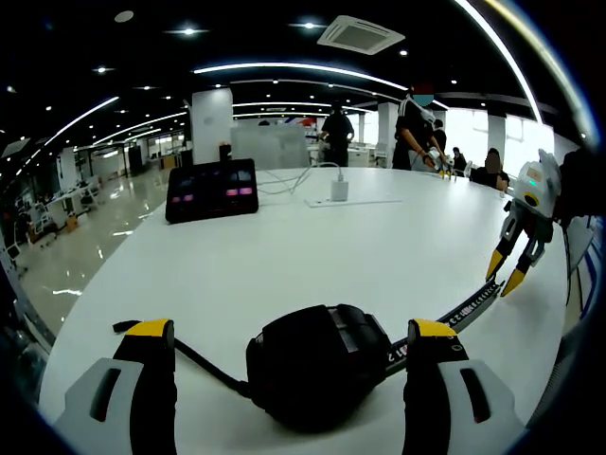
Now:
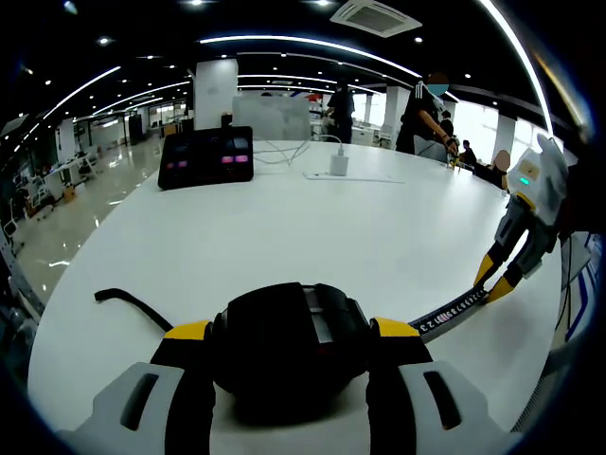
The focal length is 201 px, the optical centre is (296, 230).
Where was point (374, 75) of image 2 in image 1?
[364, 94]
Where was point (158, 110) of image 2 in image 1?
[157, 141]
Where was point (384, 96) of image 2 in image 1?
[376, 114]
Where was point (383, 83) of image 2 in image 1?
[374, 101]
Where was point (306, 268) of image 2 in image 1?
[318, 292]
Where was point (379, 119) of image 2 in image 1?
[373, 138]
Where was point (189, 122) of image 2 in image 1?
[188, 154]
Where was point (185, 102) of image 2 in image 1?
[182, 133]
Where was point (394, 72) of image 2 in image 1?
[383, 89]
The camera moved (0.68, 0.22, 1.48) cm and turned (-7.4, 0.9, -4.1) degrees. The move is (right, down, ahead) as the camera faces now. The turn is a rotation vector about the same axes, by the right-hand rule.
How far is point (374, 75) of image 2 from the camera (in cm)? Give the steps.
Match in image 1: (364, 94)
Lens distortion: too large to triangulate
Depth ≈ 425.8 cm
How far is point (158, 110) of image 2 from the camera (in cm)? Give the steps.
Match in image 1: (157, 141)
Lens distortion: too large to triangulate
Depth ≈ 386.0 cm
